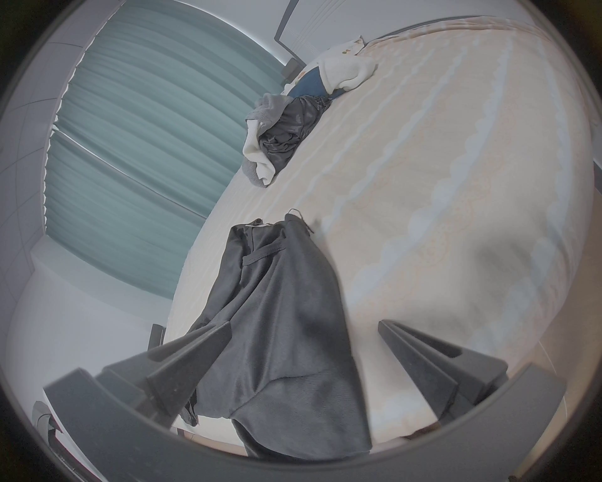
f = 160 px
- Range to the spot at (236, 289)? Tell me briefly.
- About 23.2 cm from the camera.
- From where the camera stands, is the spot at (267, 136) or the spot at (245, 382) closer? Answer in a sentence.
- The spot at (245, 382) is closer.
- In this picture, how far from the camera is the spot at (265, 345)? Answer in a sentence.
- It's about 14.2 cm away.
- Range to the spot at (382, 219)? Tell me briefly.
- Estimated at 12.1 cm.
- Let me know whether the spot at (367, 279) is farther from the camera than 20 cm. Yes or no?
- no
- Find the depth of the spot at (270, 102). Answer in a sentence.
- The depth is 30.6 cm.
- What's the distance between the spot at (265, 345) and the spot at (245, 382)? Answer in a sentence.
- The distance is about 5.0 cm.
